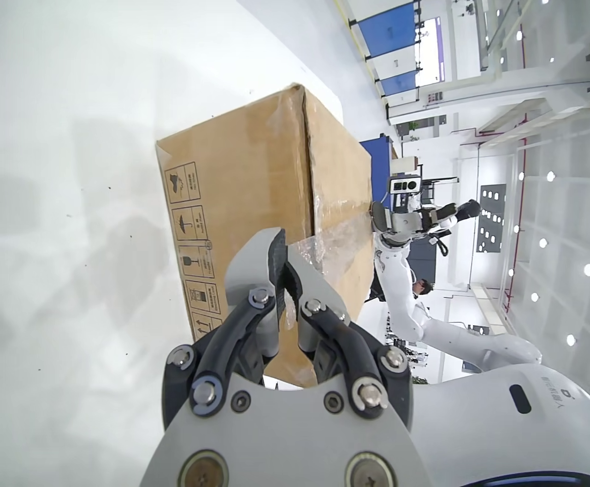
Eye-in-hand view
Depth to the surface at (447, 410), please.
roughly 43.0 centimeters

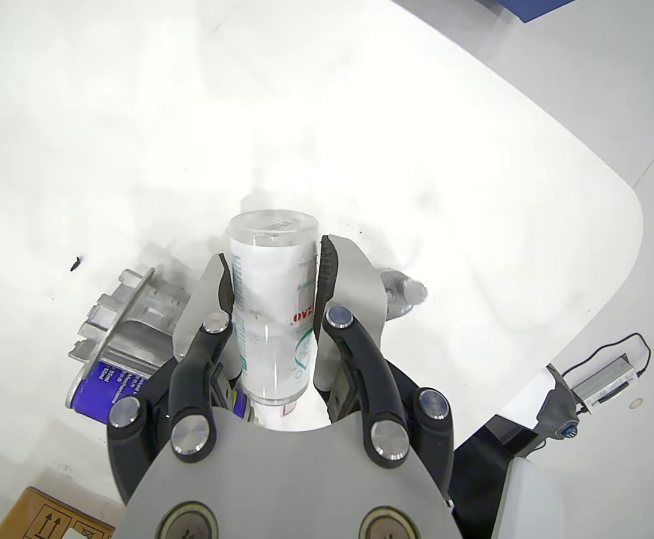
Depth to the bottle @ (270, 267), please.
roughly 10.2 centimeters

